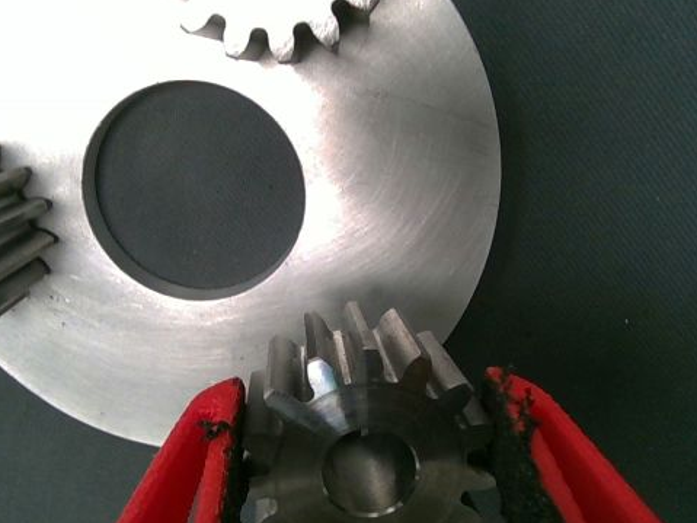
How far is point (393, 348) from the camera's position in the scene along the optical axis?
92 millimetres

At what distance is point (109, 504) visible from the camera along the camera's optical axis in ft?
0.509

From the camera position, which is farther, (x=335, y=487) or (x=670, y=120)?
(x=670, y=120)

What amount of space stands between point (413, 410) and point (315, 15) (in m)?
0.064

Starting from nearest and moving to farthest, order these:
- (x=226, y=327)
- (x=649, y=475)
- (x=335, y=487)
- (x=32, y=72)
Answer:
1. (x=335, y=487)
2. (x=32, y=72)
3. (x=226, y=327)
4. (x=649, y=475)

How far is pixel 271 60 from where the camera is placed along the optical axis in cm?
11.6

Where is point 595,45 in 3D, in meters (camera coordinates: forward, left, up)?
(0.126, -0.055, 0.048)

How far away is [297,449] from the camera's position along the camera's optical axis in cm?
8.5

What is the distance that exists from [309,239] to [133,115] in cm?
5.0

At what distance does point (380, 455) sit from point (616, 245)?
0.283ft

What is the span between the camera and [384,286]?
13.3 centimetres

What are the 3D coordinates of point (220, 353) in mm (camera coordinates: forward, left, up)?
(137, 32, -23)

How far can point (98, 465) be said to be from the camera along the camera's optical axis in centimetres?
15.1

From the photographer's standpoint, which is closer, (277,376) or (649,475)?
(277,376)

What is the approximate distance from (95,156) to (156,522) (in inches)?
3.45

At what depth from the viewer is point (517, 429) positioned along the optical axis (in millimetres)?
81

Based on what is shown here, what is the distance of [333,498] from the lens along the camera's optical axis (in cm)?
8.8

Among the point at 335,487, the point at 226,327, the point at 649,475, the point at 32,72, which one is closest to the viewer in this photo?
the point at 335,487

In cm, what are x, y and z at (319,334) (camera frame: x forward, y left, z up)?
(9.6, 0.5, -1.2)

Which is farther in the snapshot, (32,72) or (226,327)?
(226,327)

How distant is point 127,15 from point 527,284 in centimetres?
11.1

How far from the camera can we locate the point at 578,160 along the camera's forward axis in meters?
0.133

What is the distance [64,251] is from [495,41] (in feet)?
0.360
